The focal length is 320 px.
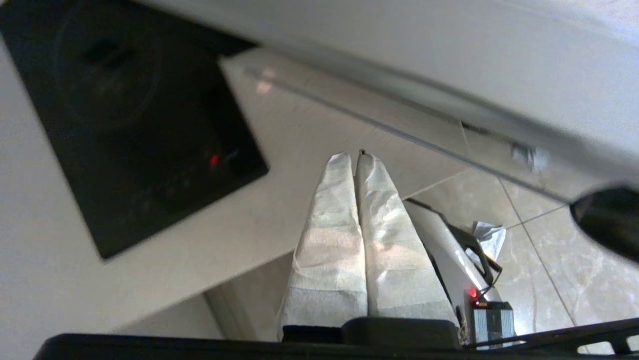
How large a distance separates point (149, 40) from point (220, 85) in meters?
0.118

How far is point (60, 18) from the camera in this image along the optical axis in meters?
0.444

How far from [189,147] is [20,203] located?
1.051 ft

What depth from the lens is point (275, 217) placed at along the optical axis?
390 mm

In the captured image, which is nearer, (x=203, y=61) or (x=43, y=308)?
(x=203, y=61)

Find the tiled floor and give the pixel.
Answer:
(548, 259)

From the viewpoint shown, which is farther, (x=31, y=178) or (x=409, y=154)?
(x=31, y=178)

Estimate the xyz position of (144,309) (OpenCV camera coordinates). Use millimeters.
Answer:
(-247, 179, 446)

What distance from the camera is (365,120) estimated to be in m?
0.359

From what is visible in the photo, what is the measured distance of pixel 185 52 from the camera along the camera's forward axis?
1.322ft

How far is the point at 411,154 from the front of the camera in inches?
13.74

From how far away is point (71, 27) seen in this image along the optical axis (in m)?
0.440

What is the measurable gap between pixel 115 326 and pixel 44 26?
0.441m

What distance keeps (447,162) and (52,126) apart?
0.542 m

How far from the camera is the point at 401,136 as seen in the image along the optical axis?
0.347 meters

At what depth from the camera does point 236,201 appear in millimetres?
400

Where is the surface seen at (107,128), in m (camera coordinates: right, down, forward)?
(-0.294, -0.073, 0.438)

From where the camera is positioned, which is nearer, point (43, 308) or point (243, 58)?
point (243, 58)
